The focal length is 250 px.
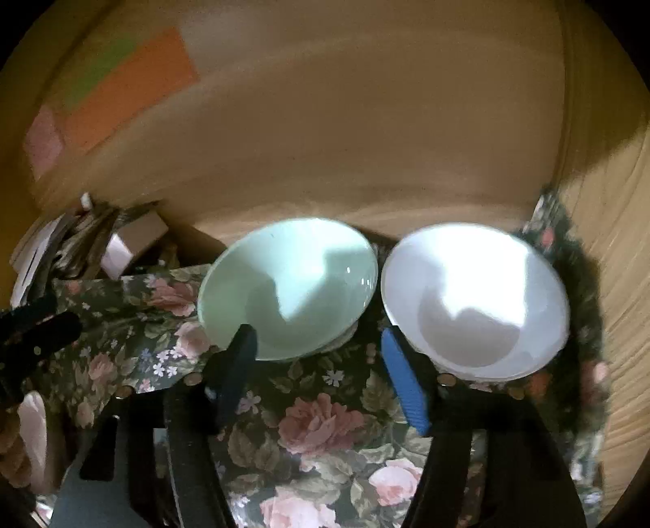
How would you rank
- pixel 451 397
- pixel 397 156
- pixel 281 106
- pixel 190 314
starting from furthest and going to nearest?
pixel 190 314 > pixel 397 156 > pixel 281 106 > pixel 451 397

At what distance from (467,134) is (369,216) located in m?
0.120

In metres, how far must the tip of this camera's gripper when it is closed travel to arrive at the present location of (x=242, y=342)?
0.049

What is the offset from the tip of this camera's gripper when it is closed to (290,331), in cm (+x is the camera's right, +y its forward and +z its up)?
(-2.5, 7.9, -1.6)

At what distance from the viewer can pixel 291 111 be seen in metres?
0.163

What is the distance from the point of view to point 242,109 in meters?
0.162

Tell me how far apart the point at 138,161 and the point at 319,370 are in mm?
266

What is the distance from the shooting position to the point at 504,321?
0.530 feet

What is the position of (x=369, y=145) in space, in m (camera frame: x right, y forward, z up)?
(0.040, 0.178, 0.098)

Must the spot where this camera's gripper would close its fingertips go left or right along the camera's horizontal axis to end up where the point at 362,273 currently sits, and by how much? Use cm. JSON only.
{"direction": "right", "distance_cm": 3.2}

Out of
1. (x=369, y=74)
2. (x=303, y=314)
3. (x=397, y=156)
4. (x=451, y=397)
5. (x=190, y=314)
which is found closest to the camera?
(x=451, y=397)

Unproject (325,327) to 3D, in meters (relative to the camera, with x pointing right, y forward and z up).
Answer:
(0.006, 0.202, -0.047)

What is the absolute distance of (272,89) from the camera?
0.149m

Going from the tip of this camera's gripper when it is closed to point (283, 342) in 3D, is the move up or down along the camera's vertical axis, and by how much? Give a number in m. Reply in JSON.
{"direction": "down", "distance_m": 0.023}

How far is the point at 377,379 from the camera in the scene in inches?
6.32

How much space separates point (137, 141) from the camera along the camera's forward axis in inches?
6.96

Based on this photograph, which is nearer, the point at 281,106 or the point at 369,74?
the point at 369,74

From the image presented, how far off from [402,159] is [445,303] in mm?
124

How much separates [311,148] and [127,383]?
28.9 centimetres

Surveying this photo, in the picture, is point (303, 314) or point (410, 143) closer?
point (410, 143)

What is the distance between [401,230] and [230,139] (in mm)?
180

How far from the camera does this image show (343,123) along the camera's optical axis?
0.546 feet

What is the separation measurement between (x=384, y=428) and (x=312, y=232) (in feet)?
0.565

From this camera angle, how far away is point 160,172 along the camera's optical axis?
8.11 inches

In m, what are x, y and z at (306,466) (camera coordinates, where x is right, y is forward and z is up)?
(-0.007, 0.127, -0.128)

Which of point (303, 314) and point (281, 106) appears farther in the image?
point (303, 314)

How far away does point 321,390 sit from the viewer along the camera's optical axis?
16.3cm
